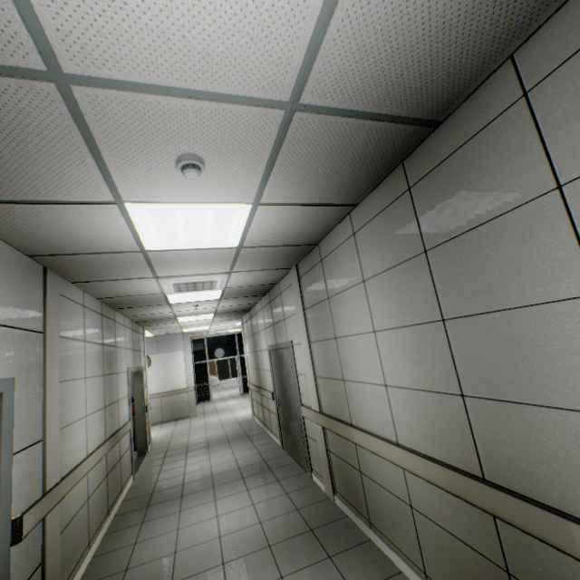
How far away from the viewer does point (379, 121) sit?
1701 millimetres

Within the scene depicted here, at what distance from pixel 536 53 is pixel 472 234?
0.84 meters

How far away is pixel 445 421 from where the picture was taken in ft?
6.57

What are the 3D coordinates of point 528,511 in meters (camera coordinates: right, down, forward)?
(1.22, 1.13, 1.48)

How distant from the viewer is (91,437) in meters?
3.89

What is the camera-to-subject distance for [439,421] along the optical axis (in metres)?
2.06

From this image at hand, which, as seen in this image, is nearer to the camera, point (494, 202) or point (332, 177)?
point (494, 202)

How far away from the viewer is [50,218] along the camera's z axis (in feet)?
7.09

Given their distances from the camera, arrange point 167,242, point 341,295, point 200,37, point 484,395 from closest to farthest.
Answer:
point 200,37
point 484,395
point 167,242
point 341,295

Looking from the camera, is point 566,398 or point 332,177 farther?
point 332,177

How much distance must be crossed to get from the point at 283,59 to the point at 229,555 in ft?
14.2

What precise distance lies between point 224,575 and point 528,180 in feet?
13.4

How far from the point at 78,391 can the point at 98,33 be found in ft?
12.7

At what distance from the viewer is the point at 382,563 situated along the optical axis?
8.87 feet

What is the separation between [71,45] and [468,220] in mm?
2025

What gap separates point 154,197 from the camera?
6.87ft

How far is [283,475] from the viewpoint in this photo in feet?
16.1

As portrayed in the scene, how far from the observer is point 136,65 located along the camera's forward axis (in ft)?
3.85

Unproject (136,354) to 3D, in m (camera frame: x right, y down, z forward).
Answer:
(-3.83, 1.62, 7.23)

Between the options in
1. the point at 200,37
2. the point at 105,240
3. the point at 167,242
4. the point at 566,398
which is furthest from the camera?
the point at 167,242

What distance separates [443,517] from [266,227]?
9.05ft

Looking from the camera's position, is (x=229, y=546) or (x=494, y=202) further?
(x=229, y=546)

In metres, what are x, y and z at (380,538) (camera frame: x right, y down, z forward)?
(0.90, 2.48, 2.89)
